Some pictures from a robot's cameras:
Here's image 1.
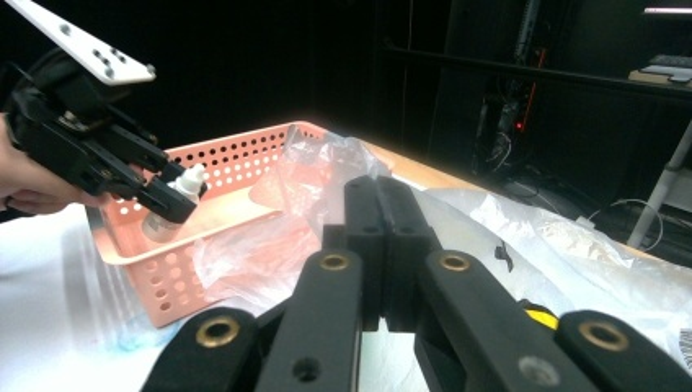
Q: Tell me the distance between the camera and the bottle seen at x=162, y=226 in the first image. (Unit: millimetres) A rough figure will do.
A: about 301 millimetres
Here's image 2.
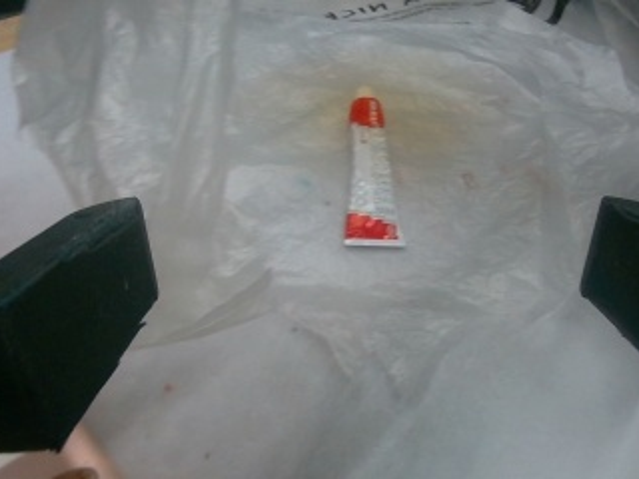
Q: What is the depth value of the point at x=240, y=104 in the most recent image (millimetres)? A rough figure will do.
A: about 315 millimetres
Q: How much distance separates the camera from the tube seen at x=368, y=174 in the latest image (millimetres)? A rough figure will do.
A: about 266 millimetres
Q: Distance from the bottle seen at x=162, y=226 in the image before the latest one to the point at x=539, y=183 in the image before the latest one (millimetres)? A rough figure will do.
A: about 1983 millimetres
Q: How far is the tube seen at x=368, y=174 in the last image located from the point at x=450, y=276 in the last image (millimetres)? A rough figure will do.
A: about 82 millimetres
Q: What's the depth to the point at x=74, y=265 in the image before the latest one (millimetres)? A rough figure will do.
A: about 373 millimetres
